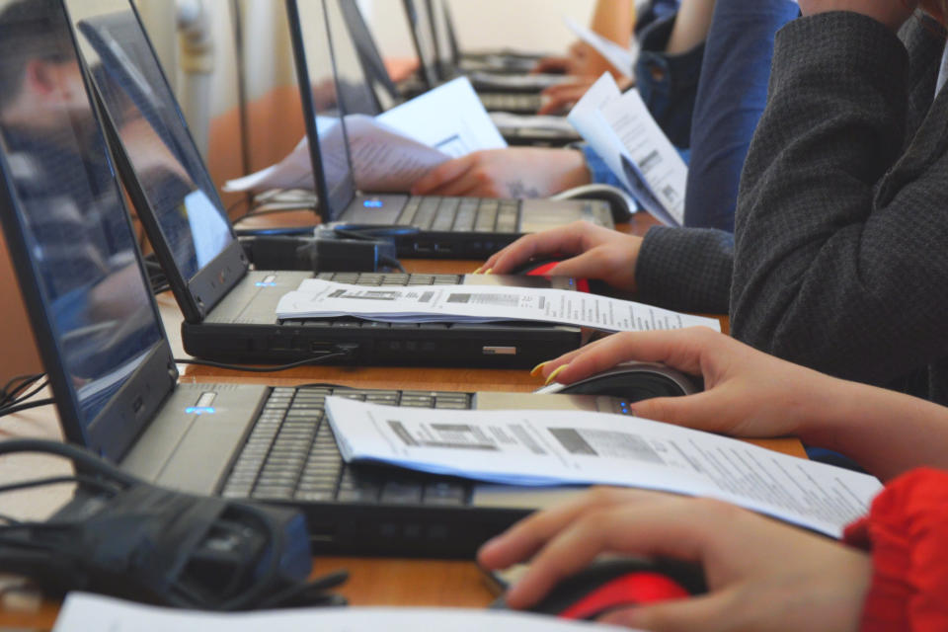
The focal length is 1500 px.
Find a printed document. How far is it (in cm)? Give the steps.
Location: (602, 458)
Opposite edges: (330, 419), (879, 490)
Size in the image = √((879 − 330)² + (490 − 419)²) = 554 px
True size ≈ 28.1 cm
Distance = focal length × true size ÷ size in the image = 1500 × 28.1 ÷ 554 = 76.1 cm
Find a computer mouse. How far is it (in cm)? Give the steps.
Location: (617, 587)
Opposite edges: (493, 606), (702, 573)
Size in the image = √((702 − 493)² + (606 − 573)²) = 212 px
True size ≈ 9.0 cm
Distance = focal length × true size ÷ size in the image = 1500 × 9.0 ÷ 212 = 63.7 cm
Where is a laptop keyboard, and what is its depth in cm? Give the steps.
Location: (318, 461)
Opposite edges: (241, 451), (470, 485)
Size in the image = √((470 − 241)² + (485 − 451)²) = 232 px
True size ≈ 11.5 cm
Distance = focal length × true size ÷ size in the image = 1500 × 11.5 ÷ 232 = 74.4 cm
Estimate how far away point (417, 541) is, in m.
0.712
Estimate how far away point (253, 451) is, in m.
0.766
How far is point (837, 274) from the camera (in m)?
0.947
